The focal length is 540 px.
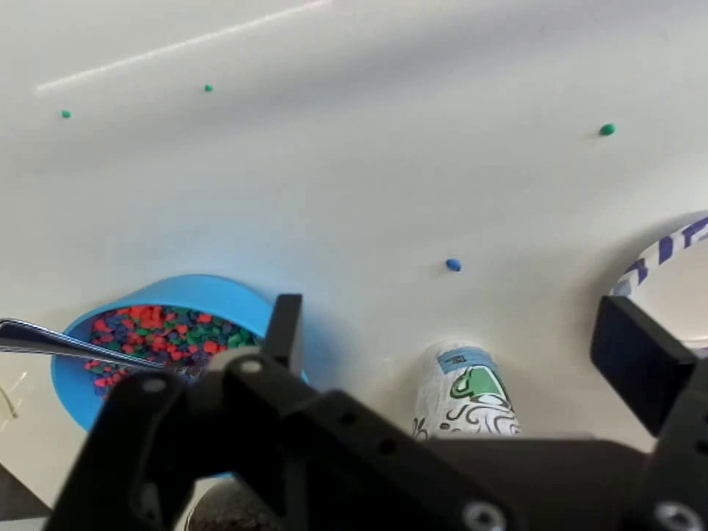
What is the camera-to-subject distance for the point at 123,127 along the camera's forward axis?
0.320 metres

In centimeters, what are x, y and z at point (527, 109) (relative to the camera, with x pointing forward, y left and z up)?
(30.3, -9.6, 8.7)

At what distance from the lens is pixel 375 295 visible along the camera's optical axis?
0.387 meters

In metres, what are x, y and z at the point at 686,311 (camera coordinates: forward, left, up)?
(0.374, -0.227, -0.032)

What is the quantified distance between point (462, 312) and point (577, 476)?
30.7cm

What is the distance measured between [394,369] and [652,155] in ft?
0.763

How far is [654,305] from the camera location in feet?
1.218

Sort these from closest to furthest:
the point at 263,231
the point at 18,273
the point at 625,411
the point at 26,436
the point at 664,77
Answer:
the point at 664,77 → the point at 263,231 → the point at 18,273 → the point at 625,411 → the point at 26,436

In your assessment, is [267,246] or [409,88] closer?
[409,88]

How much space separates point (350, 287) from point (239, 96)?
0.149 meters

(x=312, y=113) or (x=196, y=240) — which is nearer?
(x=312, y=113)

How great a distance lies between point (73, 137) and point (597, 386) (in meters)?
0.413

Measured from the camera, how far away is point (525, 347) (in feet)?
1.342

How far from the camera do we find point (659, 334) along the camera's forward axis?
0.133 meters

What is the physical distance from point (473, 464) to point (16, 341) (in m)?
0.309

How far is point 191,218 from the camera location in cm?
35.6

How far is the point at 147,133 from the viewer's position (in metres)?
0.322

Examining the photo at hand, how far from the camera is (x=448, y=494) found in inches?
2.87

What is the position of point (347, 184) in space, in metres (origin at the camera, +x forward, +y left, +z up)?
(0.336, 0.004, 0.051)

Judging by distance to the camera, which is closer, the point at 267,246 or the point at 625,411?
the point at 267,246

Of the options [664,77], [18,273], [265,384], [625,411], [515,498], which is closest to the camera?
[515,498]

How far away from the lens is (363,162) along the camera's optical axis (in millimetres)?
326

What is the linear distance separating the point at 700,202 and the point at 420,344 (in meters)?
0.204
